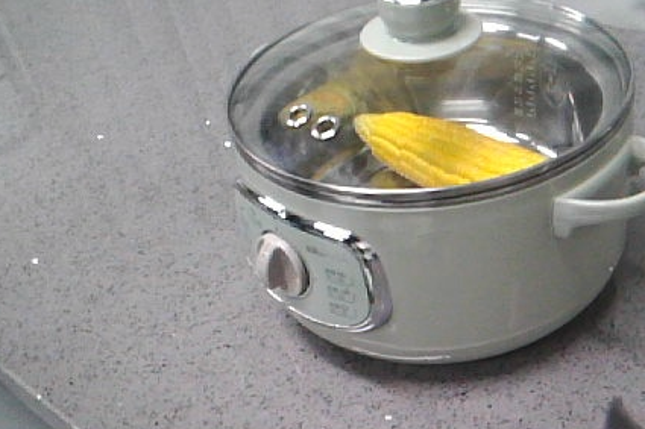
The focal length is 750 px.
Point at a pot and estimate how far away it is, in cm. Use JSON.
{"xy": [399, 270], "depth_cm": 37.9}
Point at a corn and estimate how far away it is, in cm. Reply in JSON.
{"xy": [433, 152], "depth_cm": 47.5}
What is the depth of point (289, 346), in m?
0.485
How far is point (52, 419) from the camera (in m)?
0.475
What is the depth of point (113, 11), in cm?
94.9
